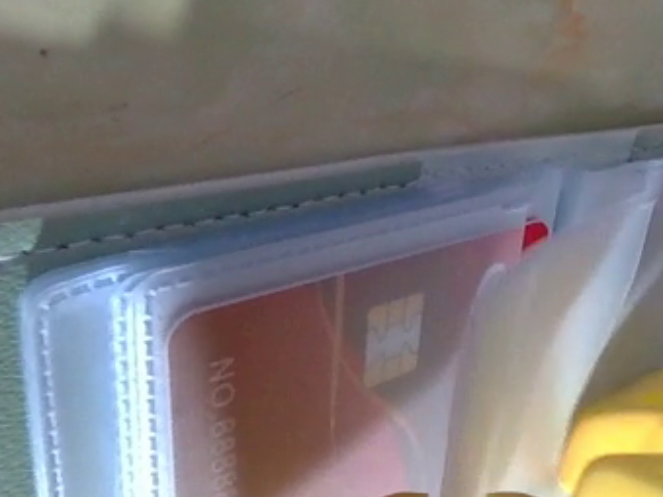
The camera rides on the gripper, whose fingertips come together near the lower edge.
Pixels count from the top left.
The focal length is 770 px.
The red card @ (311, 380) sits 1 inch from the gripper's fingertips.
Measured from the camera, the lifted sleeve leaf @ (499, 361) is 4 inches away.
